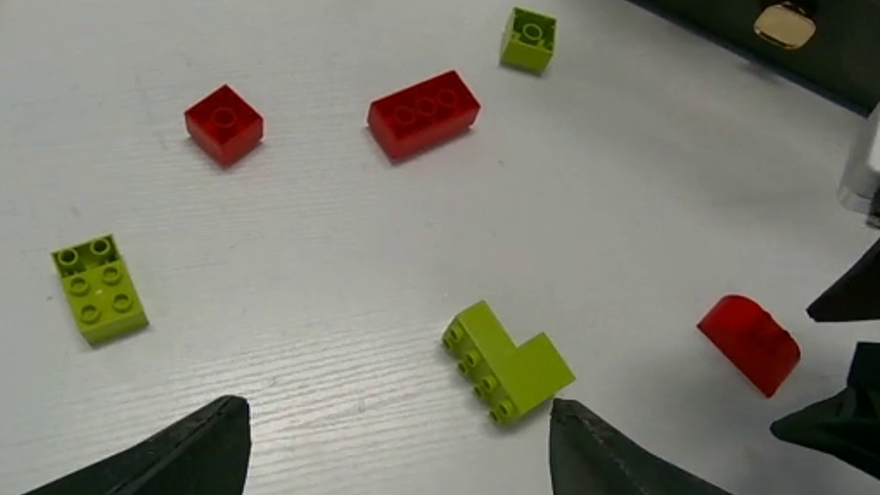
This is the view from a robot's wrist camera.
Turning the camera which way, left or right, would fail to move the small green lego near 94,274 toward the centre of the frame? right
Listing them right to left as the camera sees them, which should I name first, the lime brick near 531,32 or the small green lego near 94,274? the lime brick
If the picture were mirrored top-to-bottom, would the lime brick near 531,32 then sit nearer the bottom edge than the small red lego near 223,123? yes
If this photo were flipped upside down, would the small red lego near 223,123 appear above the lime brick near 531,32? yes
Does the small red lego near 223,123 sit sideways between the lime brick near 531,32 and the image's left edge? yes
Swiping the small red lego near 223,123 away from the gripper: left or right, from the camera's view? left
